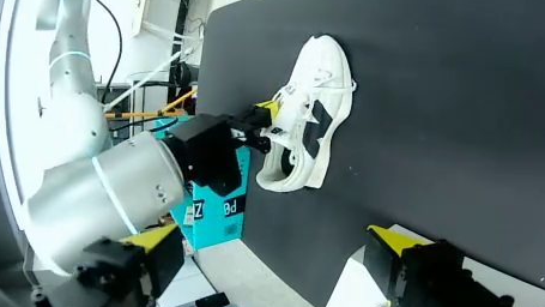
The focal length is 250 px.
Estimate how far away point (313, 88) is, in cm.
39.7
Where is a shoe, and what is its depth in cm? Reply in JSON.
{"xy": [314, 102], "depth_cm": 40.2}
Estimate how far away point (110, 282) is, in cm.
5.5
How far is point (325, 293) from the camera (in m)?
0.480
